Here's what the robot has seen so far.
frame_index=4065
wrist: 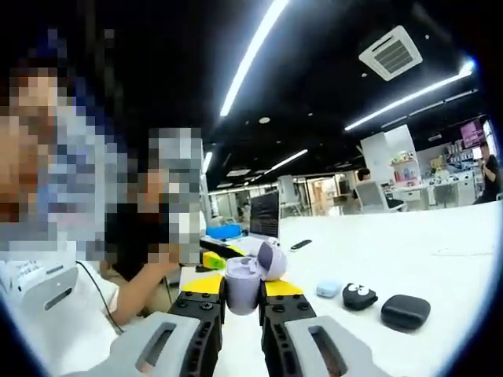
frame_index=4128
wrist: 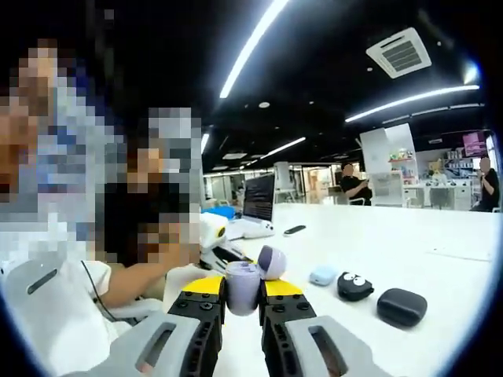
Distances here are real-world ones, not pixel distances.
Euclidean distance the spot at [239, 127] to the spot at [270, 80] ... 1.77 metres
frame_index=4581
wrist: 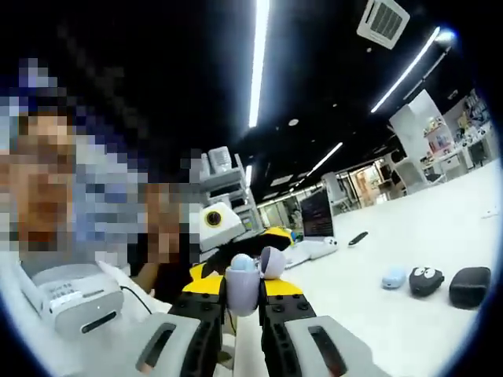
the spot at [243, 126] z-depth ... 2.82 metres
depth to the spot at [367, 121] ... 3.21 metres
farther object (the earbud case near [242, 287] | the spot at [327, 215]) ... the spot at [327, 215]
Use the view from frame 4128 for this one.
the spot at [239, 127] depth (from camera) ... 3.85 metres
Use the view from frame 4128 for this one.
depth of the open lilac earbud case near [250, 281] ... 0.09 metres
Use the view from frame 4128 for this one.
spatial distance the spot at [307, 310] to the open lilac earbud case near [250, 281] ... 0.04 metres
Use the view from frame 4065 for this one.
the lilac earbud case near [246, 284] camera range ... 0.09 metres
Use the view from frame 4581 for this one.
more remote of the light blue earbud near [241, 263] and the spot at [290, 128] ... the spot at [290, 128]
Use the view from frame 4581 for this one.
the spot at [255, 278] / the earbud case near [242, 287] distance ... 0.01 metres
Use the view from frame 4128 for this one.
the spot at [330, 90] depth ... 2.27 metres
